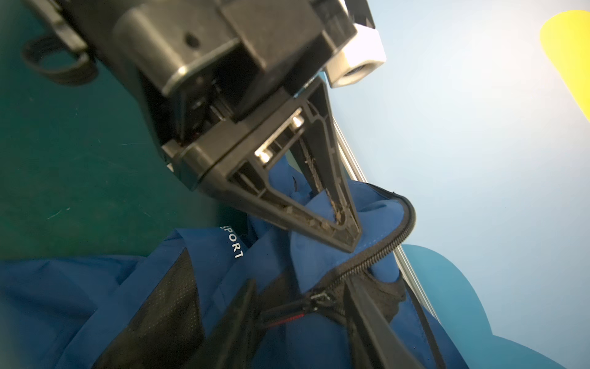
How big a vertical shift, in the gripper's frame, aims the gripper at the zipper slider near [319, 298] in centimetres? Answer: 1.6 centimetres down
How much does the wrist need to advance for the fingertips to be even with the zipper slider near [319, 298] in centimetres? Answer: About 0.5 centimetres
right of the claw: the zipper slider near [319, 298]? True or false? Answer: True
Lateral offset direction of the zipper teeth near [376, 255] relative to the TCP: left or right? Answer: Right
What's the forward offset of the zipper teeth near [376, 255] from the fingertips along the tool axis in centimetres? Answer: About 1.9 centimetres
